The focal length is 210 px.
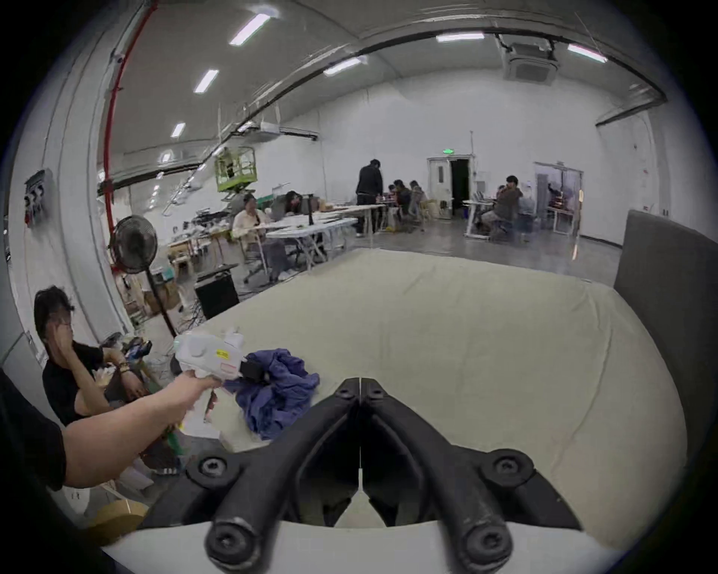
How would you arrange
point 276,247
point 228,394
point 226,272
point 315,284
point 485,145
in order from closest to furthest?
point 228,394
point 315,284
point 226,272
point 276,247
point 485,145

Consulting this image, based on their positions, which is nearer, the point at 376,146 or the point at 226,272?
the point at 226,272

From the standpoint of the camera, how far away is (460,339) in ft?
1.965

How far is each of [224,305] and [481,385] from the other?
6.719 ft

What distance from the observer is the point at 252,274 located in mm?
2796

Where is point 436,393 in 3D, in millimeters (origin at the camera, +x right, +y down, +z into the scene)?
(184, 250, 439)

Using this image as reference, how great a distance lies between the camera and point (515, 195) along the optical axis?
3.050 metres

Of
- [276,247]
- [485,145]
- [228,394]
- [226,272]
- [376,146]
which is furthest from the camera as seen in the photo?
[376,146]

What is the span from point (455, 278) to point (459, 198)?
6339 mm

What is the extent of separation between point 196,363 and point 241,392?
0.151 m

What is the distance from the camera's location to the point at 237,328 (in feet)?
2.549

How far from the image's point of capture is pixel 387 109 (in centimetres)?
570.2

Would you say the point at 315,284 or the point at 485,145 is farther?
the point at 485,145

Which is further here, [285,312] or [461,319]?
[285,312]

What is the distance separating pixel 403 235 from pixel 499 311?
407.6cm

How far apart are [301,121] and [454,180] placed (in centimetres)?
717.1

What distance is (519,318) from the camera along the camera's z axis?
25.03 inches

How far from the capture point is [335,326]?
2.448ft

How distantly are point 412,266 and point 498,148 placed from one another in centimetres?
648.8

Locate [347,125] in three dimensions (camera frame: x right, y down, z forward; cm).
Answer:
(-45.4, -625.5, 669.2)

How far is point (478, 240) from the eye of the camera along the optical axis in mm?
3750

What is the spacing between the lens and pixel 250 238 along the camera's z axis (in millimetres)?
2443

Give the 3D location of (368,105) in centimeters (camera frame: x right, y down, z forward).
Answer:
(33.7, -664.4, 593.2)
